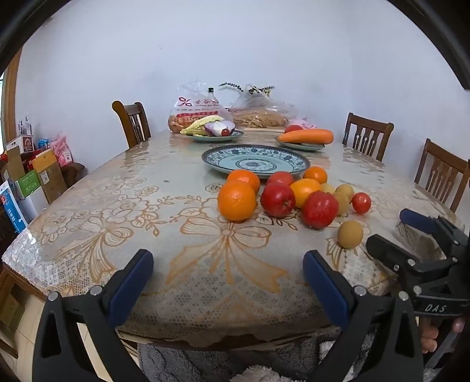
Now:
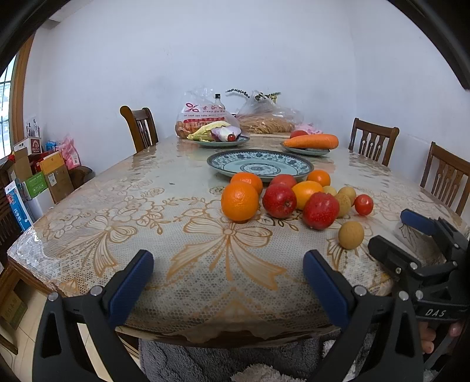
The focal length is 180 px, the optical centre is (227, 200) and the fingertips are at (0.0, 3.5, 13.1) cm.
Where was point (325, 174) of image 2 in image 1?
[322, 171]
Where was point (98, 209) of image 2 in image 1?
[92, 210]
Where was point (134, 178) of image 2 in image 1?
[127, 175]
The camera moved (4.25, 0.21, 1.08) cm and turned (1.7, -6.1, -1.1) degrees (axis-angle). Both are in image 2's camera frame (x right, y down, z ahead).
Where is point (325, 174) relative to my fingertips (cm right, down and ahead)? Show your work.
Match in image 1: (322, 171)
Lens distortion: too large to triangulate
Depth by eye: about 20.5 cm
Right of the camera: about 12.6 cm
Down from the camera: about -3.3 cm
Offset = (right, down, depth) - fingertips = (12.6, -3.3, 20.5) - (0.0, 3.5, 13.1) = (12.6, -6.8, 7.4) cm
Between the fingers? no
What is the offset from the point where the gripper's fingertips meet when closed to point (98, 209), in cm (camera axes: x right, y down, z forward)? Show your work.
Match in image 1: (92, 210)
Lens distortion: too large to triangulate
Depth by eye: about 18.4 cm
Right of the camera: about -16.2 cm
Down from the camera: about 1.1 cm
Offset = (right, down, depth) - fingertips = (-16.2, 1.1, 18.4) - (0.0, 3.5, 13.1) = (-16.2, -2.4, 5.3) cm
Between the fingers? no
